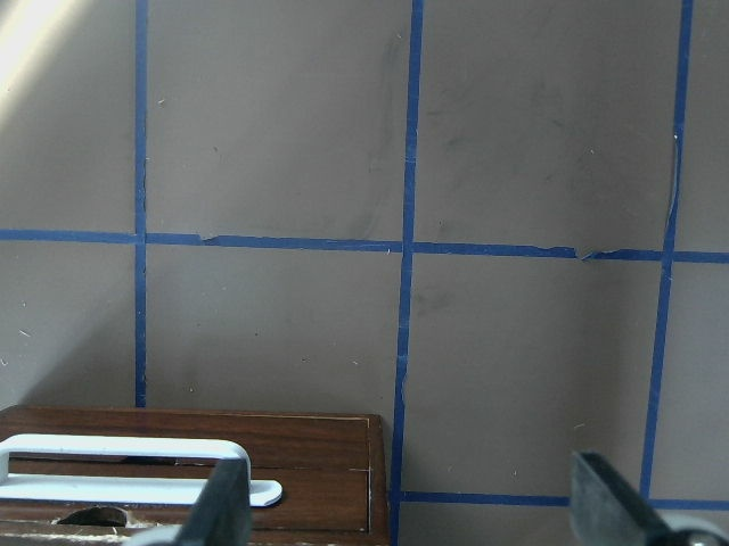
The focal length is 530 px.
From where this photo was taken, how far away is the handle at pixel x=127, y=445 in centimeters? Roughly 34.3 centimetres
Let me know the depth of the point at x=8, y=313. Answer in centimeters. Roughly 48.4 centimetres
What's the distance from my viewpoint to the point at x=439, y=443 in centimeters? Roughly 49.2 centimetres
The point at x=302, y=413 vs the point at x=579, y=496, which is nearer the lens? The point at x=579, y=496
